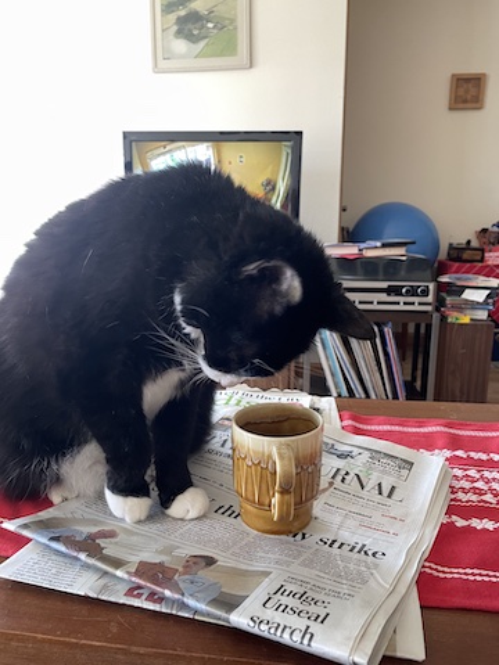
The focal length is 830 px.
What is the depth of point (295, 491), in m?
1.986
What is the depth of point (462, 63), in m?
5.012
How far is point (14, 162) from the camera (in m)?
4.533
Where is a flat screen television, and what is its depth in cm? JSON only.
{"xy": [229, 157], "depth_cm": 410.6}
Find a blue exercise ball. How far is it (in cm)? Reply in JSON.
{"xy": [399, 227], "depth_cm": 489.1}
